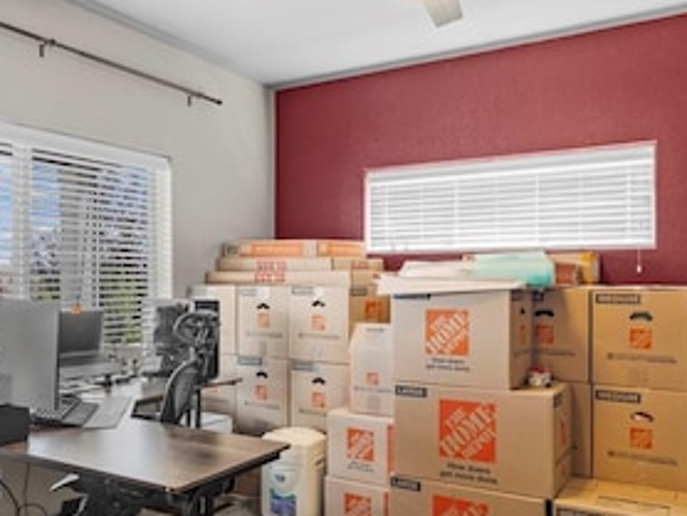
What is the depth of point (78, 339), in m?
3.092
